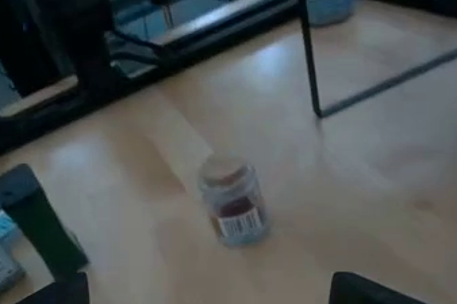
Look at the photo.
the small cork-topped jar located at (x=227, y=176) real width (meters): 0.04
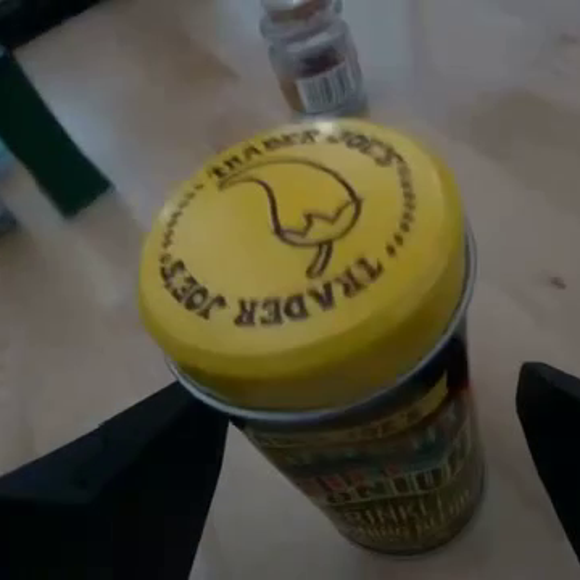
the yellow lid located at (x=303, y=263) real width (meters): 0.05
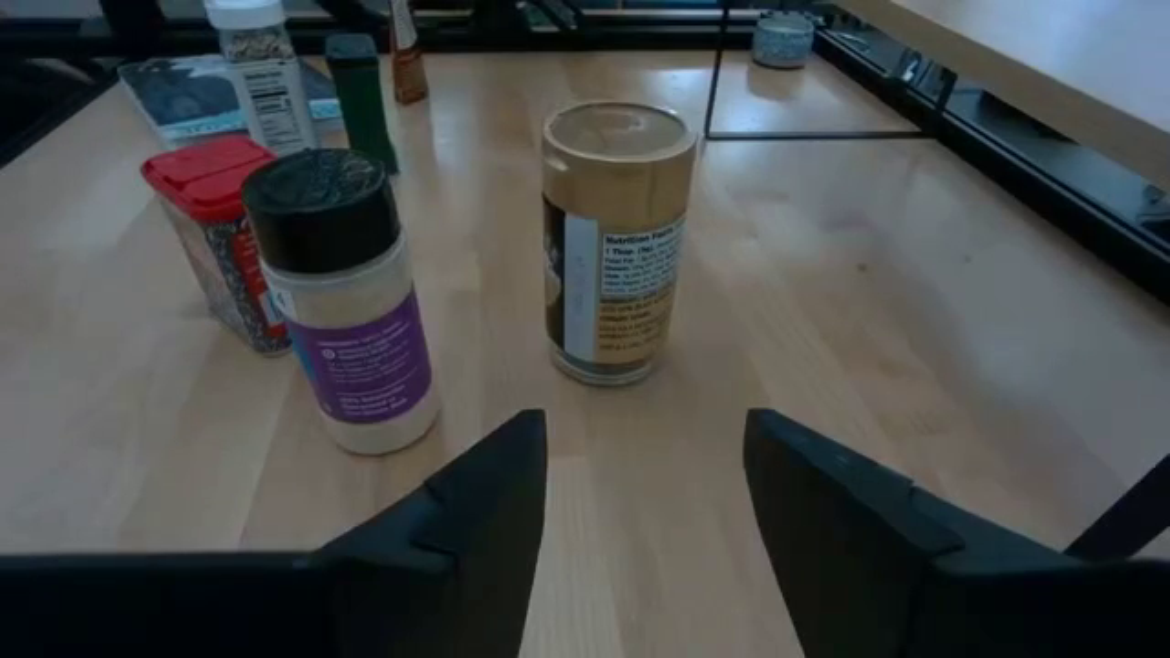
the gold-lidded tan jar located at (x=618, y=145) real width (meters): 0.05
